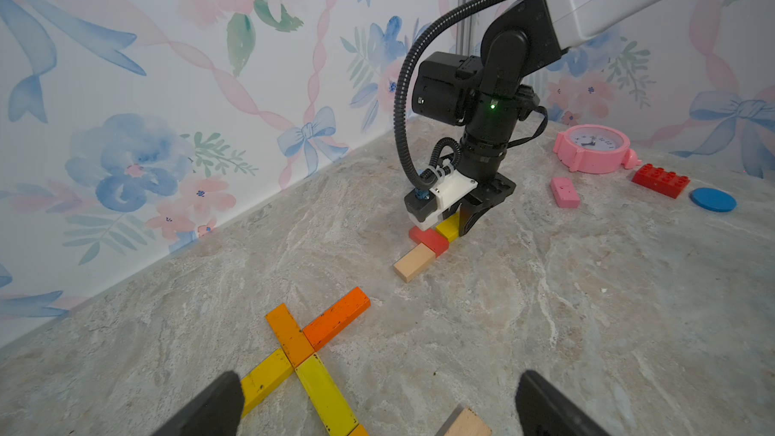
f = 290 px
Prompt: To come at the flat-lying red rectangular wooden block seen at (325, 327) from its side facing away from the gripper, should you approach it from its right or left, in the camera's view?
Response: Left

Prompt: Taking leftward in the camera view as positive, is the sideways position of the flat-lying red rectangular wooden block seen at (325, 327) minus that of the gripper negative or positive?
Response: Positive

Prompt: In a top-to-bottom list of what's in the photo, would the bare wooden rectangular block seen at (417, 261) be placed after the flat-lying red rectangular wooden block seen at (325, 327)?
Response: No

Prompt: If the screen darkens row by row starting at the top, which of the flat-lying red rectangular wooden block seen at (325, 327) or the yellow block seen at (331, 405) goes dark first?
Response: The flat-lying red rectangular wooden block

